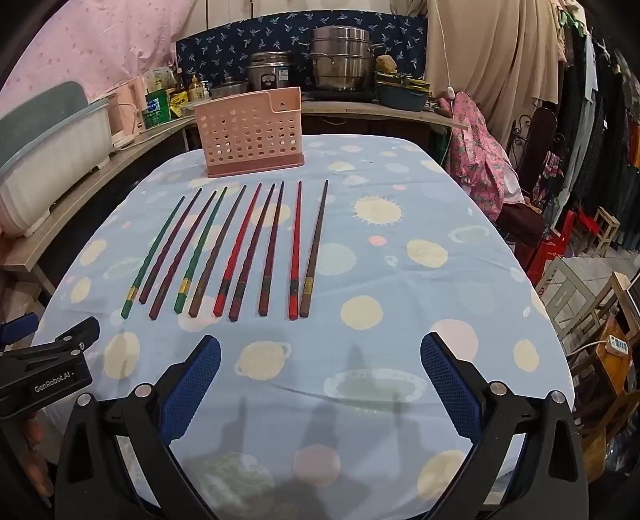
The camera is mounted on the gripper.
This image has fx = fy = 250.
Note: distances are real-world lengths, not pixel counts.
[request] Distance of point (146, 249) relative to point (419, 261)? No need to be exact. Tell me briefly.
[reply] The Euclidean distance from point (419, 261) to point (146, 249) measures 13 inches.
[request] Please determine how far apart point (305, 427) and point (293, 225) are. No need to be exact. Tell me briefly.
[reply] The distance of point (305, 427) from point (293, 225) is about 9 inches.
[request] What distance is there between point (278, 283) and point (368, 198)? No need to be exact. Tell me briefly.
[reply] The straight-line distance between point (278, 283) and point (368, 198) is 7 inches.
